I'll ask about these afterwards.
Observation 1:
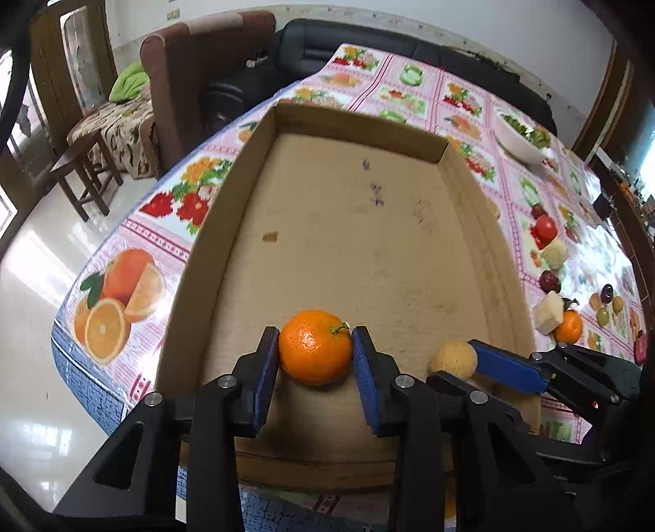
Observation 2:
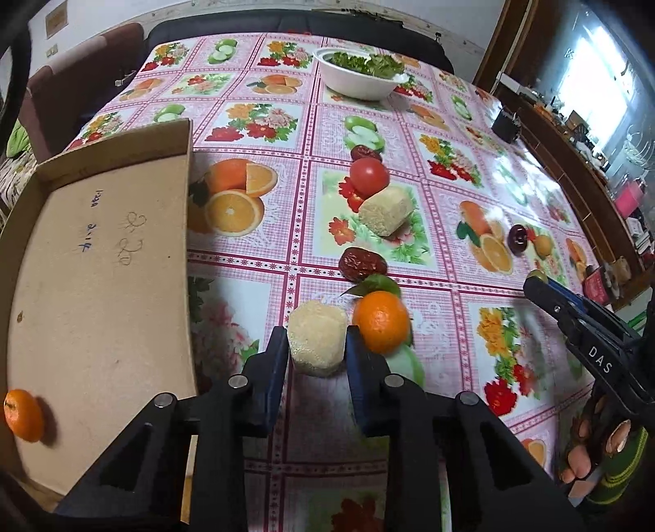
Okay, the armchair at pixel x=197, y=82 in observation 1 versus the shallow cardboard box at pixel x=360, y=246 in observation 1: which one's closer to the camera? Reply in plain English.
Comparing how far the armchair at pixel x=197, y=82 in observation 1 and the shallow cardboard box at pixel x=360, y=246 in observation 1 are from the camera, the nearer is the shallow cardboard box.
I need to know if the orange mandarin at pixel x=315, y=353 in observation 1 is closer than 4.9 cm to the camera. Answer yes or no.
no
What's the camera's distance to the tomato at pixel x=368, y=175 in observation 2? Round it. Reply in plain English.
The tomato at pixel x=368, y=175 in observation 2 appears at a camera distance of 19 cm.
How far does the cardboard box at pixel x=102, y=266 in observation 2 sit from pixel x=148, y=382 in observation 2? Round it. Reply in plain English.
The estimated distance from the cardboard box at pixel x=102, y=266 in observation 2 to pixel x=148, y=382 in observation 2 is 9 cm.
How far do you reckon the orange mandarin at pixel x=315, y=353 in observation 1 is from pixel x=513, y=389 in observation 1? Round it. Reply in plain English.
distance from the orange mandarin at pixel x=315, y=353 in observation 1 to pixel x=513, y=389 in observation 1 is roughly 13 cm
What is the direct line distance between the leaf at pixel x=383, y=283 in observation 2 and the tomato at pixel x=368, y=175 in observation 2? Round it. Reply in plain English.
The distance separating the leaf at pixel x=383, y=283 in observation 2 and the tomato at pixel x=368, y=175 in observation 2 is roughly 9 cm.
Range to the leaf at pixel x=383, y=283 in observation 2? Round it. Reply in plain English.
The estimated depth of the leaf at pixel x=383, y=283 in observation 2 from the camera is 14 cm.
